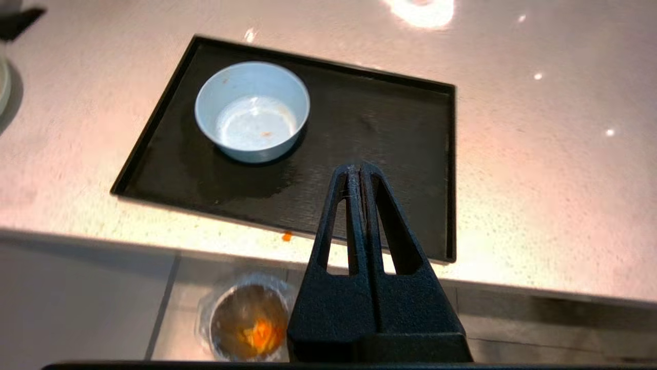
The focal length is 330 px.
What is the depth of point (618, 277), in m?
0.386
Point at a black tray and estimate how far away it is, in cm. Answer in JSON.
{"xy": [380, 122], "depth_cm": 43.6}
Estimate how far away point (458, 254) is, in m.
0.378
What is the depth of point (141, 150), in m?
0.374
